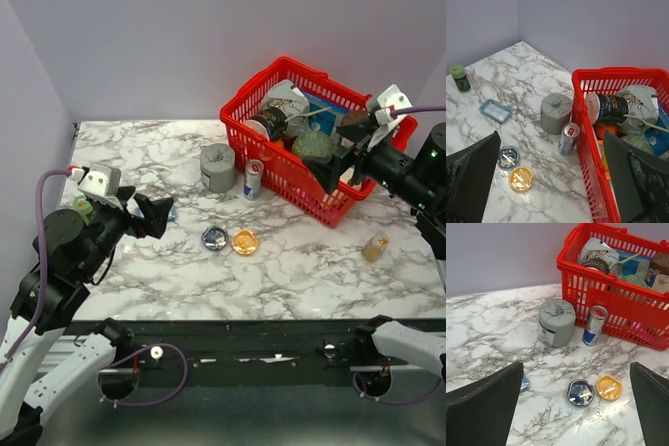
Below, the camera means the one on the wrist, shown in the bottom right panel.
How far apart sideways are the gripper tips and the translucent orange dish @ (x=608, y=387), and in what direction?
Right: 0.076 meters.
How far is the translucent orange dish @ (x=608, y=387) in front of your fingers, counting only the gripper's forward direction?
0.163 meters.
